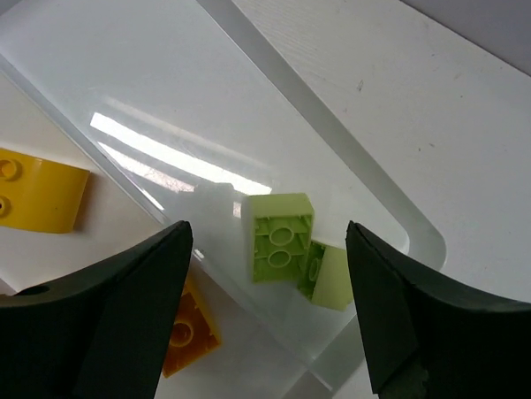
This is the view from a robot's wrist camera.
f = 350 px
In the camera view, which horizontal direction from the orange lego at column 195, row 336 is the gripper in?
right

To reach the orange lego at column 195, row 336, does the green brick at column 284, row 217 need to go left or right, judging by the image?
left

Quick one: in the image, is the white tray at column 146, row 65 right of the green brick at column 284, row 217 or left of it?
left

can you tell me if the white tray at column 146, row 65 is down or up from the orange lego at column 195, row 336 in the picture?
up

